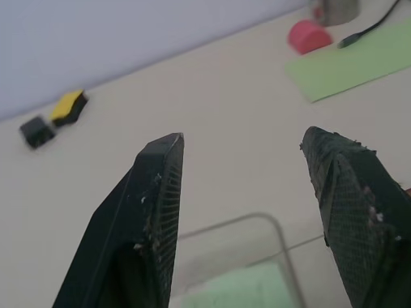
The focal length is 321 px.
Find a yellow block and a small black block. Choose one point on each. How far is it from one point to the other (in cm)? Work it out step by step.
Yellow block: at (68, 106), depth ≈ 53.3 cm
Small black block: at (36, 132), depth ≈ 48.5 cm
Gap across the image ≈ 4.9 cm
Depth gap = 53.3 − 48.5 = 4.8 cm
Distance = √(gap across the image² + depth gap²) = √(4.9² + 4.8²) = 6.9 cm
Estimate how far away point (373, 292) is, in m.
0.07
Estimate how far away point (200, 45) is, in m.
0.61
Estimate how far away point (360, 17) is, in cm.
48.9
